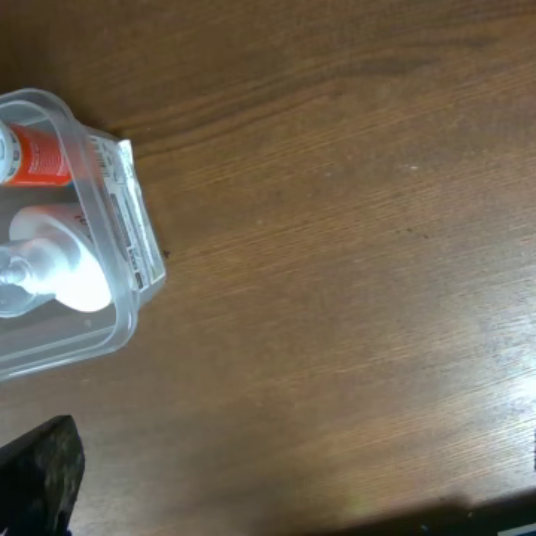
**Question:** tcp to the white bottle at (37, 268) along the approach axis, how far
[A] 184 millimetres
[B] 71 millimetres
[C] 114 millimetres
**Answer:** [C] 114 millimetres

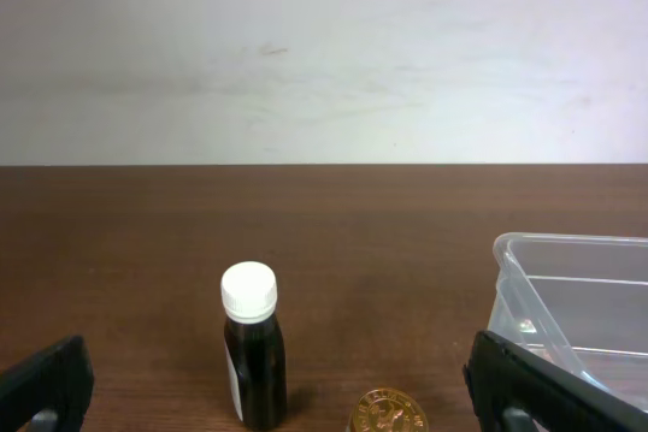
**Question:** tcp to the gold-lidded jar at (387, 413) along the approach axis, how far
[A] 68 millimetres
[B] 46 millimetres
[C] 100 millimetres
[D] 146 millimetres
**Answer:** [A] 68 millimetres

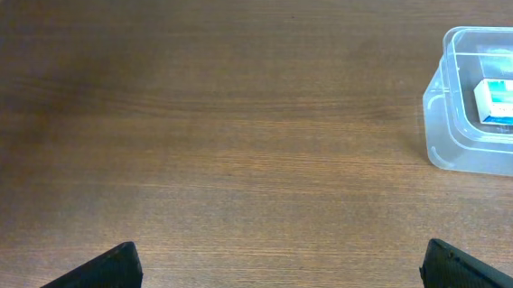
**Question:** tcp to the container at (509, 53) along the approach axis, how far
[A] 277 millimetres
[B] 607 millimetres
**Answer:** [A] 277 millimetres

